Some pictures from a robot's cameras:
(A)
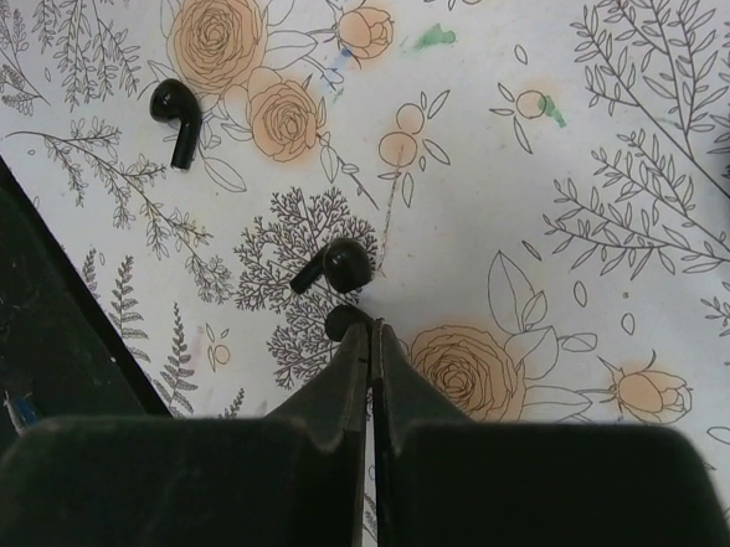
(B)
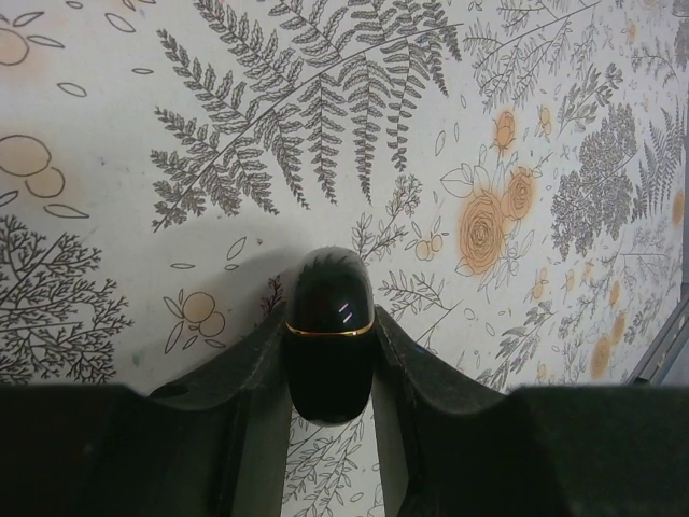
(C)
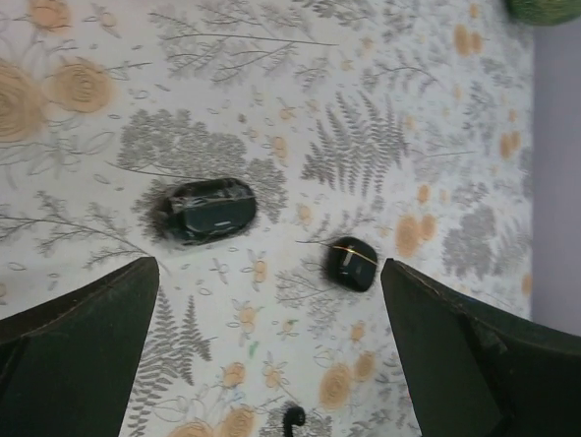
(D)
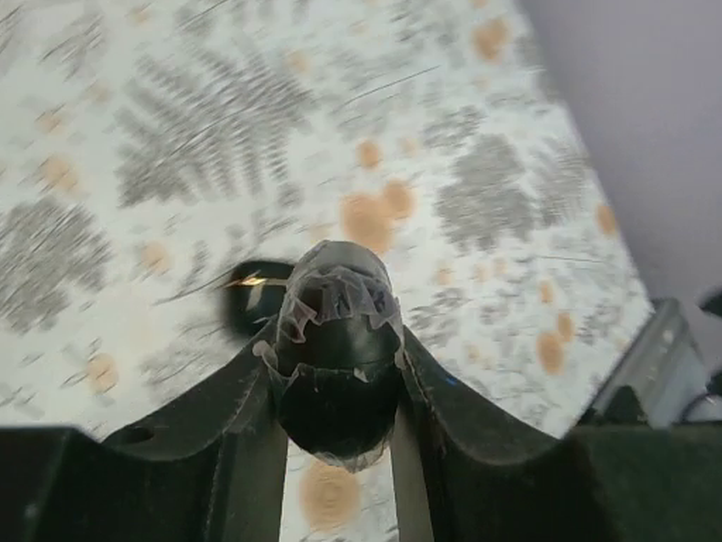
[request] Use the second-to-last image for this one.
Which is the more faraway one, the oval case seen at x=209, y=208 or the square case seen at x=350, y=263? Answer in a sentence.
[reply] That would be the square case.
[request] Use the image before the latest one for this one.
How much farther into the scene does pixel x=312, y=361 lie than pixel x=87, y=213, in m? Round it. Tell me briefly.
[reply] About 0.12 meters further away.
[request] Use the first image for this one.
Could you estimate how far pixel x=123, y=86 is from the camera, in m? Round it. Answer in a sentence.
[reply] The camera is 0.19 meters from pixel x=123, y=86.
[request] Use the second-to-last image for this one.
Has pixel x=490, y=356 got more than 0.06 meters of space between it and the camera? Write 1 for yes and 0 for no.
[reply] 1
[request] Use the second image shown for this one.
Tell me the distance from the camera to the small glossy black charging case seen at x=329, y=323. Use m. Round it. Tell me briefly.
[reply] Estimated at 0.11 meters.
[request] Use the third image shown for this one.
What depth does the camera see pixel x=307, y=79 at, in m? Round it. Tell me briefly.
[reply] About 0.32 meters.
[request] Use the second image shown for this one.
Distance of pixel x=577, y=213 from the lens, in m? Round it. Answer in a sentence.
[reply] It's about 0.29 meters away.
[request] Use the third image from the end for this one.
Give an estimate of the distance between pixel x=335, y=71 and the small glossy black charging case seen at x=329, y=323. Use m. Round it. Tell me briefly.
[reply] 0.09 meters or so.
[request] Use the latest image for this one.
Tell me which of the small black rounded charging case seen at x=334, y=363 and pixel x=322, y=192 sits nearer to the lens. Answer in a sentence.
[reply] The small black rounded charging case seen at x=334, y=363 is closer to the camera.
